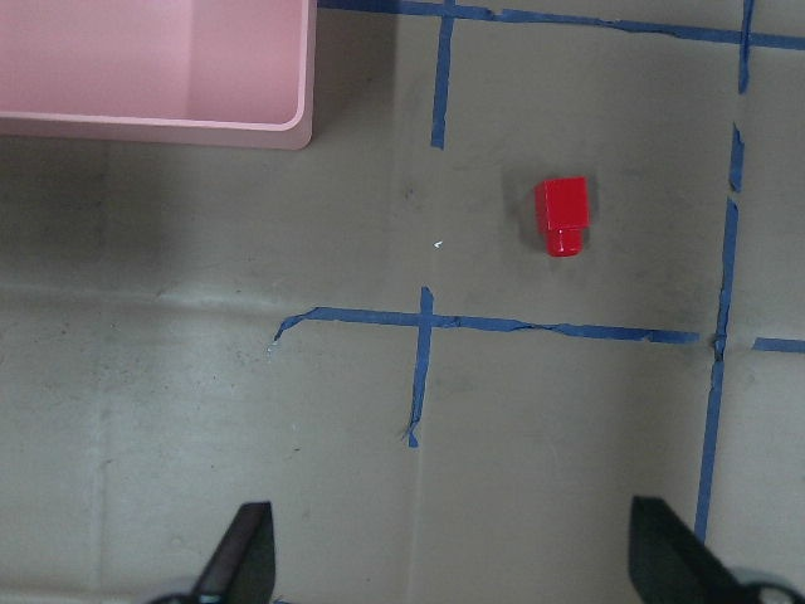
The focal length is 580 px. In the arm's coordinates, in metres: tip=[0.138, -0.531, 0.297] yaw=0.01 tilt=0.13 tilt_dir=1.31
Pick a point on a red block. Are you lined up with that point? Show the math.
Red block: at (562, 210)
Going straight down, the gripper lands at: (409, 379)
Gap right in the image ≈ 0.113 m
Gap up in the image ≈ 0.126 m
Image right, in the arm's axes = (cos(yaw), sin(yaw)) = (cos(0.01), sin(0.01)) = (1.000, 0.010)
Image up, in the arm's axes = (-sin(yaw), cos(yaw)) = (-0.010, 1.000)
Move = gap right × image right + gap up × image up = 0.113 × (1.000, 0.010) + 0.126 × (-0.010, 1.000) = (0.112, 0.127) m
Target = tip + move = (0.138, -0.531) + (0.112, 0.127) = (0.250, -0.404) m
Length of the move = √(0.112² + 0.127²) = 0.169 m
Lined up (within 0.02 m)? 0.169 ≥ 0.02, so no
